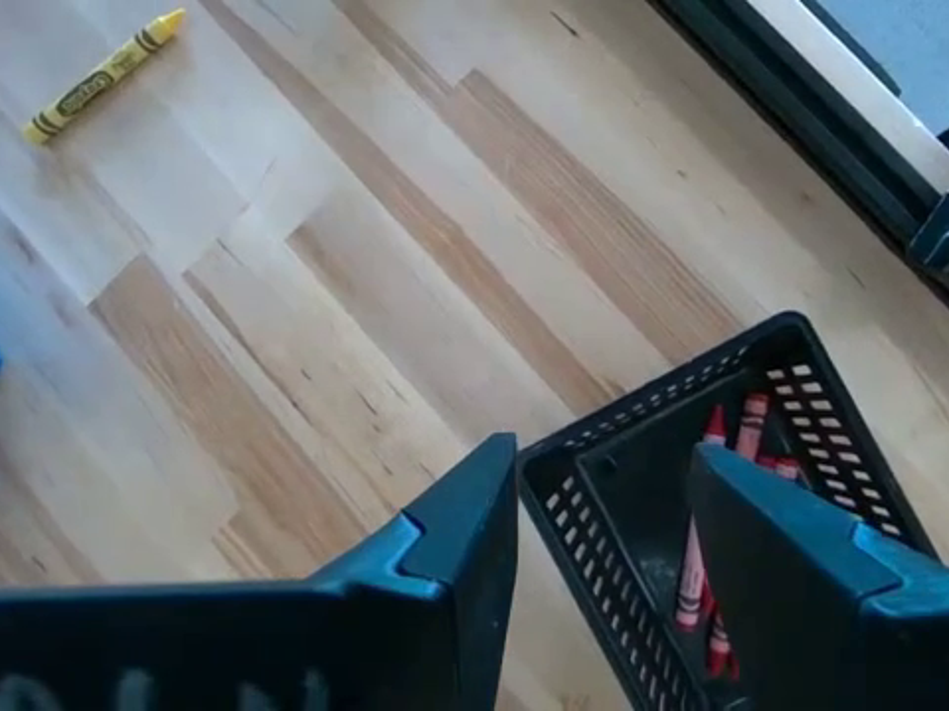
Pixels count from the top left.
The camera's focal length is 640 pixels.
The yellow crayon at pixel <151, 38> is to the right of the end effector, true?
No
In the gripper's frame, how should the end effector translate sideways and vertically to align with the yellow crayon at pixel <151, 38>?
Left by 19.6 cm, up by 8.9 cm
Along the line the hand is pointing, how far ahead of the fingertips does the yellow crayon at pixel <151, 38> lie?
Approximately 22.3 cm
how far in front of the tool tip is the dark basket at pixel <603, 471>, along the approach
Approximately 14.0 cm
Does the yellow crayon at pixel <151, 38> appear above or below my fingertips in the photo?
Above
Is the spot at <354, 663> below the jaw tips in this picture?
Yes
